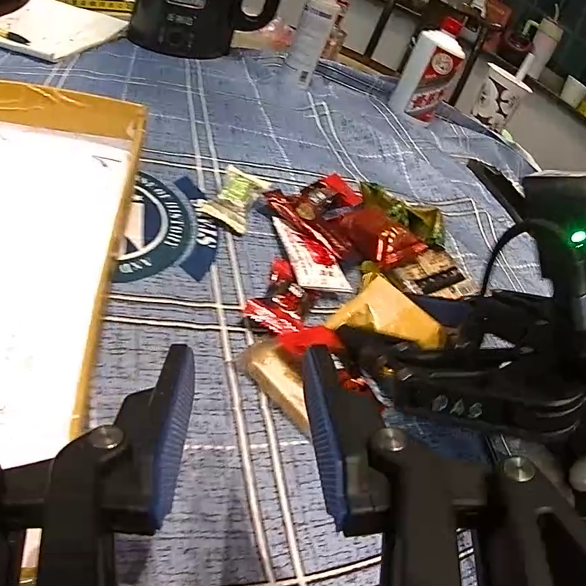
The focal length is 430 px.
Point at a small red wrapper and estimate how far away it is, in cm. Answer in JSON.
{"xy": [380, 239], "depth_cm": 28.9}
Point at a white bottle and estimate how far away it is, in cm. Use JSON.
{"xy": [314, 27], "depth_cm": 49.5}
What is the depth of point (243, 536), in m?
0.15
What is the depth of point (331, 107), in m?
0.49
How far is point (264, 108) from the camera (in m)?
0.47
